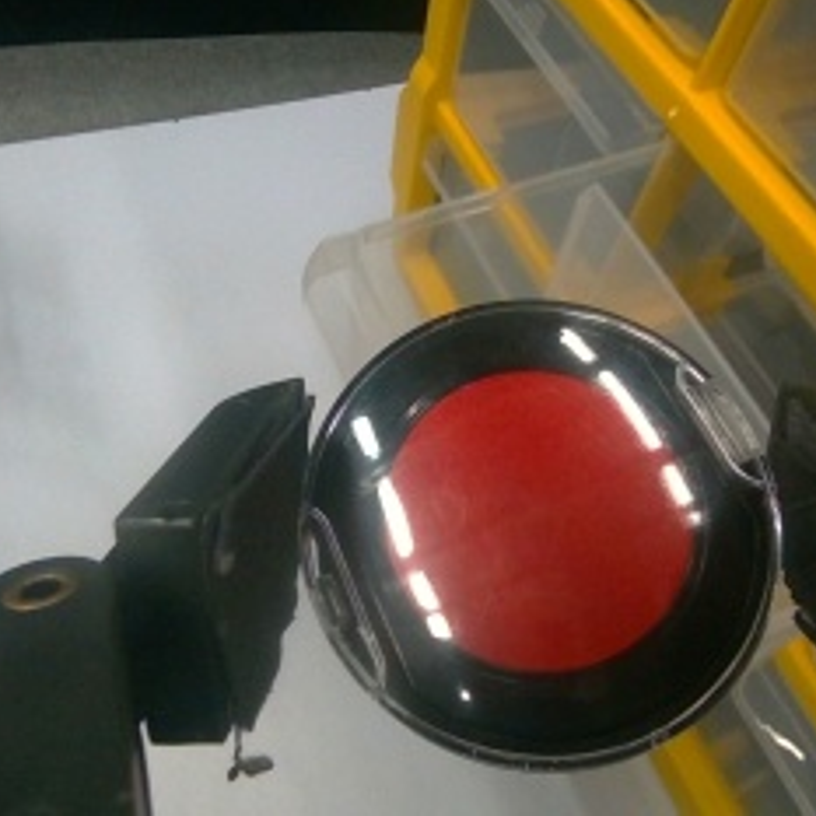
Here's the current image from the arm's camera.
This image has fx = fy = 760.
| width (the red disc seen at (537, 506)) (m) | 0.032 |
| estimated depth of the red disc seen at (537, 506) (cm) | 8.3 |
